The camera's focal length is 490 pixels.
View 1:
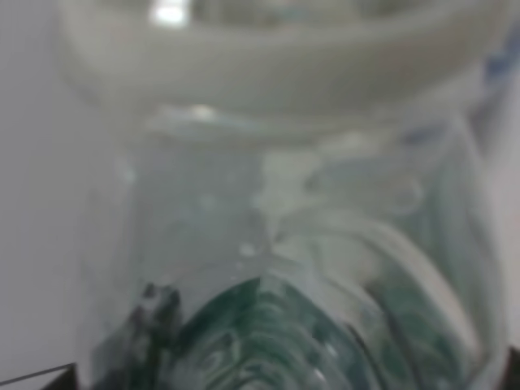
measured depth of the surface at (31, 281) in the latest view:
21.8 centimetres
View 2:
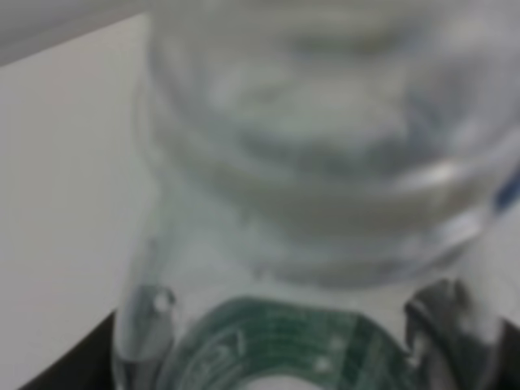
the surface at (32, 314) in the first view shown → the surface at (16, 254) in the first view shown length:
3.1 centimetres
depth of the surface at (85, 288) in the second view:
16.3 centimetres
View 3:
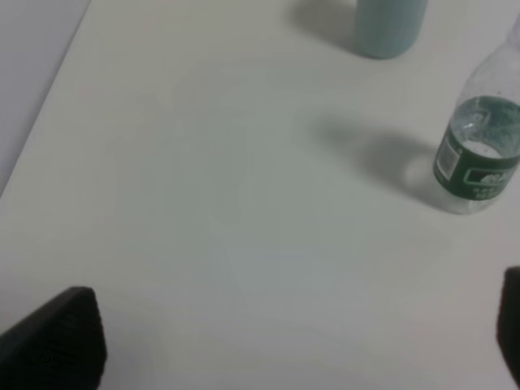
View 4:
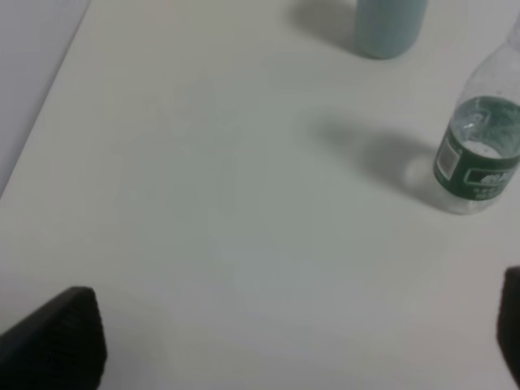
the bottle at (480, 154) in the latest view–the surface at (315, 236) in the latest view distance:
13.4 centimetres
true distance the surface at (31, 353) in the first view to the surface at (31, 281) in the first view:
4.1 centimetres
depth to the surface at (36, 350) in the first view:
23.4 centimetres
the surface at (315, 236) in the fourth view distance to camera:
39.1 centimetres
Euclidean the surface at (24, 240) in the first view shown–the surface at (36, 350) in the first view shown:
5.9 centimetres
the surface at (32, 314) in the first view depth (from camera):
22.5 centimetres
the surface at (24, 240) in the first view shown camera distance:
21.1 centimetres
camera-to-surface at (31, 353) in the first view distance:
23.4 centimetres
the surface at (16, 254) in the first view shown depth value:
21.3 centimetres
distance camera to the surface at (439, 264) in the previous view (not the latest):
37.5 centimetres
